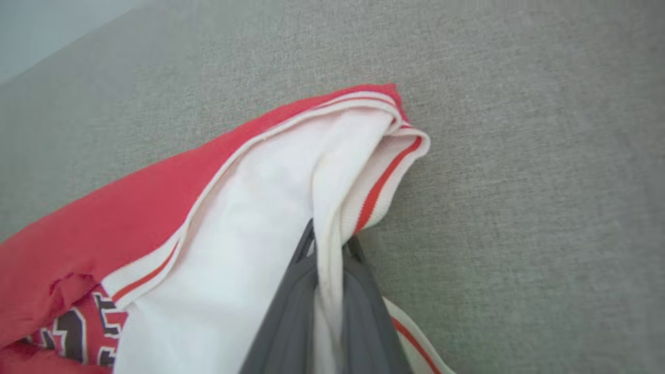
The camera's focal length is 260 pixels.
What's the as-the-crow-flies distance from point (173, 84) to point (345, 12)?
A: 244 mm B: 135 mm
B: 135 mm

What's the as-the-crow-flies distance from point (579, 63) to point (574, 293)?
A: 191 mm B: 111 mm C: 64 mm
B: 111 mm

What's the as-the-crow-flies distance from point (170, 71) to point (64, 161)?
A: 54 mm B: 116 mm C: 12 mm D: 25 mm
B: 116 mm

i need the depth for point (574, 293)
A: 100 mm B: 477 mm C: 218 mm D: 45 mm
A: 100 mm

